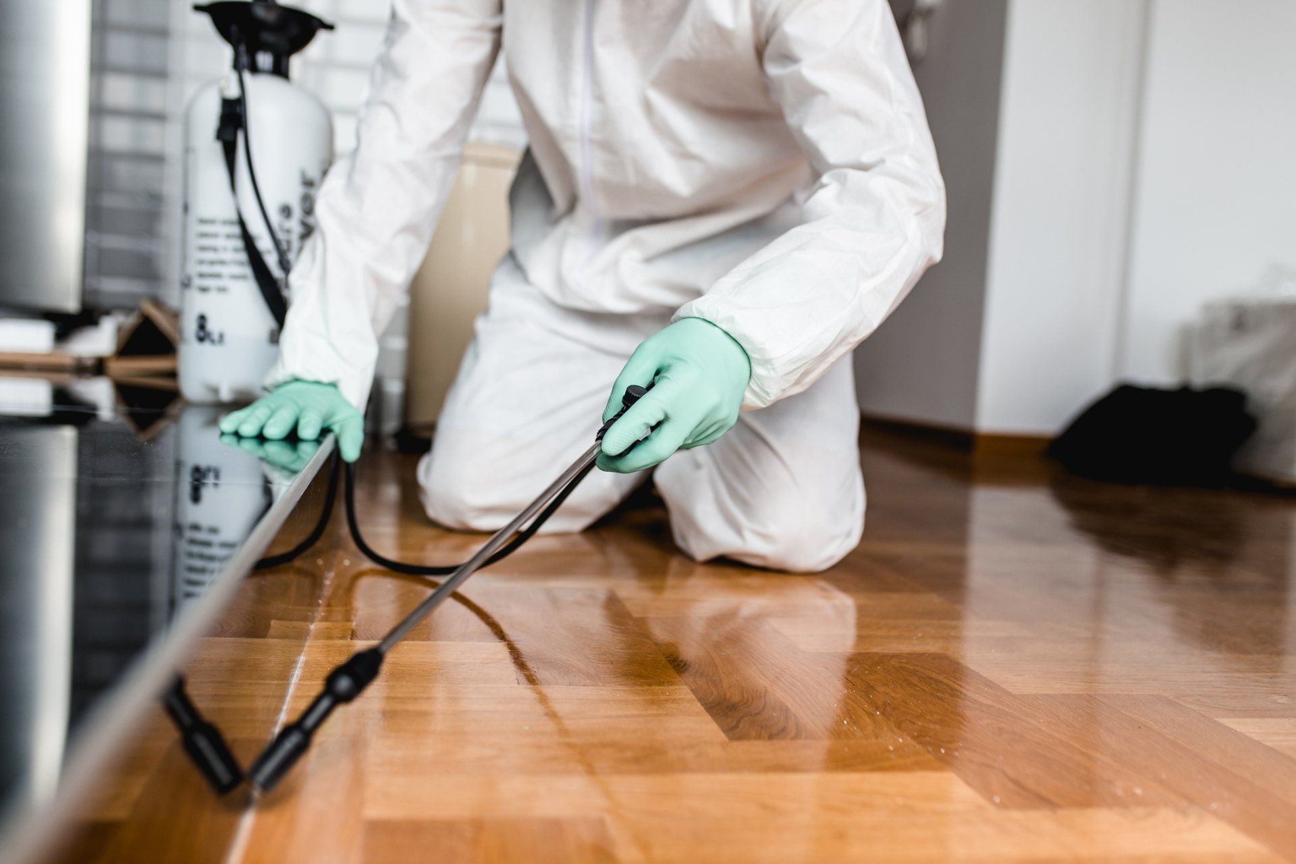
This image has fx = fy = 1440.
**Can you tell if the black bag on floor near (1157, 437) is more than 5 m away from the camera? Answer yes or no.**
no

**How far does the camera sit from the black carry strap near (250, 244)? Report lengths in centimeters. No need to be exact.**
159

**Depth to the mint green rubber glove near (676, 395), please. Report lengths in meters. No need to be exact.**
1.07

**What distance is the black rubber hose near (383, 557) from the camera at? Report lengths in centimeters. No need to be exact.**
126

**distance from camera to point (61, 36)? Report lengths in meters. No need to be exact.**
2.09

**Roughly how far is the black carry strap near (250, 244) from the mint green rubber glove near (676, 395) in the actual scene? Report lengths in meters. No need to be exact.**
0.71

